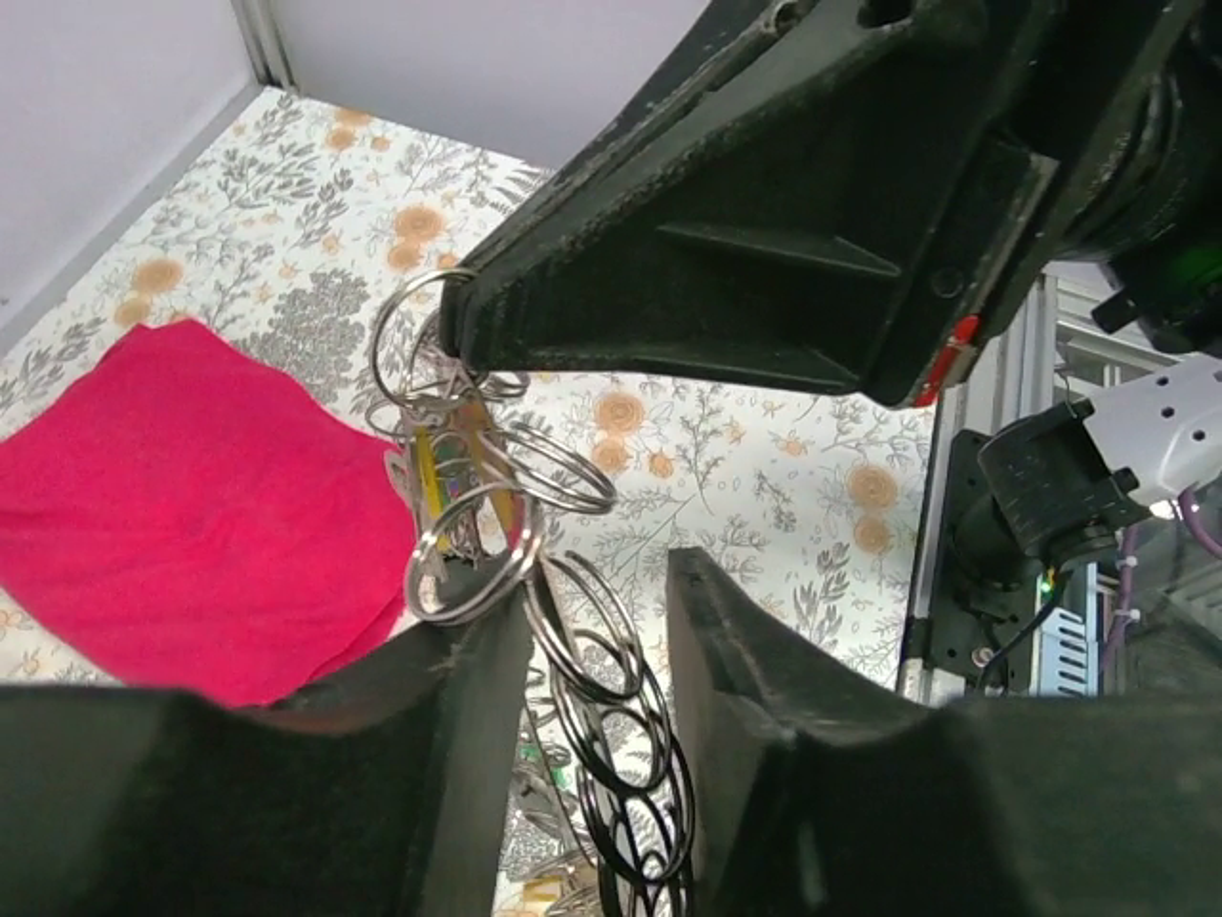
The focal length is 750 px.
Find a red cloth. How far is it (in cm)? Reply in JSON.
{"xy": [205, 533], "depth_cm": 49.0}
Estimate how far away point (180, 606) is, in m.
0.465
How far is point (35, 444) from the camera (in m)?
0.509
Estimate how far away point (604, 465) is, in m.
0.560
